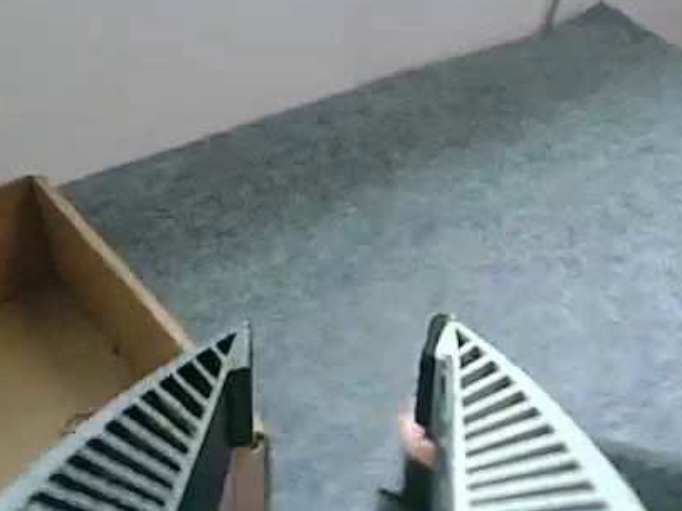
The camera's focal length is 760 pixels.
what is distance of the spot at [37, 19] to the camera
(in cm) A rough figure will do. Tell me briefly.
From where the picture was taken, the spot at [37, 19] is about 33 cm away.

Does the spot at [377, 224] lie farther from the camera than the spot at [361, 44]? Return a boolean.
False

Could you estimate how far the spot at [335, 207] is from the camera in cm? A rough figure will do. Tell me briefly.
Along the camera's viewing axis, the spot at [335, 207] is 38 cm out.

